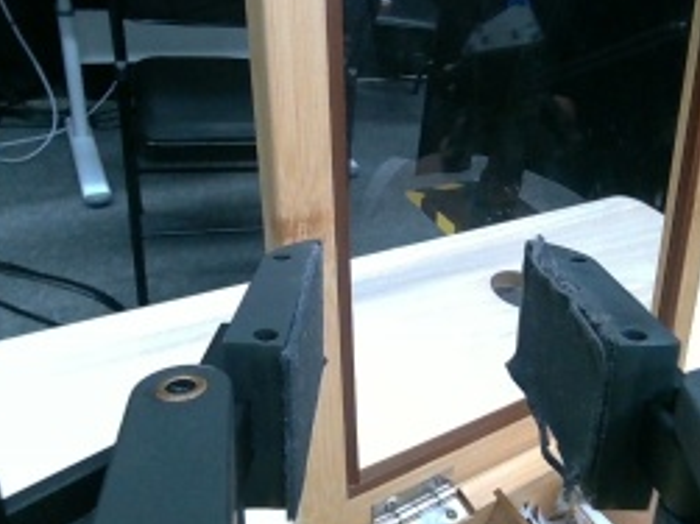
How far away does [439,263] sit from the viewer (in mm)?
212

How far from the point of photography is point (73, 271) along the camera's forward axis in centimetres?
140.0

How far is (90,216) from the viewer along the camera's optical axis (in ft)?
5.173

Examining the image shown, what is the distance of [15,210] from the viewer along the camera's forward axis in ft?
5.109

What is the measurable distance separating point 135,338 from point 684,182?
0.324 metres

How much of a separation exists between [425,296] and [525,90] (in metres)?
0.080

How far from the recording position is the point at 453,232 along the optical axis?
212 millimetres

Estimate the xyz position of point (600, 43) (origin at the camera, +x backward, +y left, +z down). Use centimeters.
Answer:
(-22.0, -9.3, -8.1)

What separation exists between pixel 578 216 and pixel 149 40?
1.400m

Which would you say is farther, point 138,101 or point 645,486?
point 138,101

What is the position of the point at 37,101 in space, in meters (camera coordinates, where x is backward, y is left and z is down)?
(-1.973, 1.000, -0.515)

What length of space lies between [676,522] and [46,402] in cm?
34.5

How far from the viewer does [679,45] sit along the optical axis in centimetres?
24.1

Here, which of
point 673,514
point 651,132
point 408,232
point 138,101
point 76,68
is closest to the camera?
point 673,514

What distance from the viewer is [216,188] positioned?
69.95 inches

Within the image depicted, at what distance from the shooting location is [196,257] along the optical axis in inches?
59.12

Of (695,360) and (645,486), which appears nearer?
(645,486)
